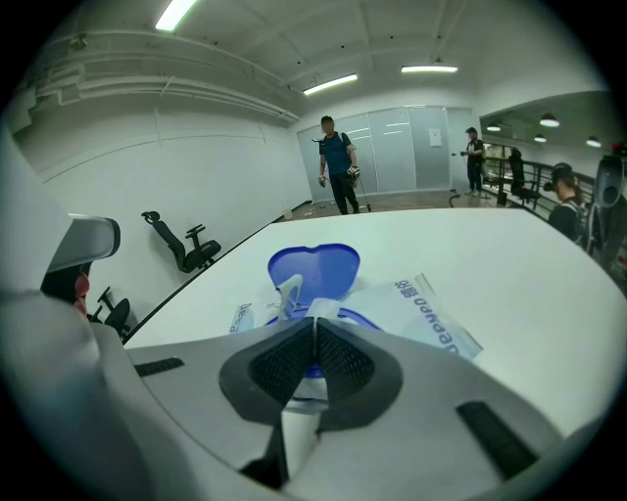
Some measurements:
> Check whether the distance from the camera to the pack near (436, 324) is below 0.1 ft. Answer yes or no.
No
> Check whether the distance from the camera to the spot at pixel (427, 159) is below 8 ft. Answer yes or no.
No
> Check whether the distance from the camera to the spot at pixel (274, 196) is below 25 ft. Answer yes or no.
Yes
> Check whether the distance from the camera to the spot at pixel (220, 196) is below 16 ft. Answer yes or no.
Yes
> Check whether the distance from the camera to the spot at pixel (372, 239) is below 0.4 ft. Answer yes or no.
No
> Check whether the distance from the camera to the spot at pixel (178, 263) is below 2 ft. Answer yes or no.
No
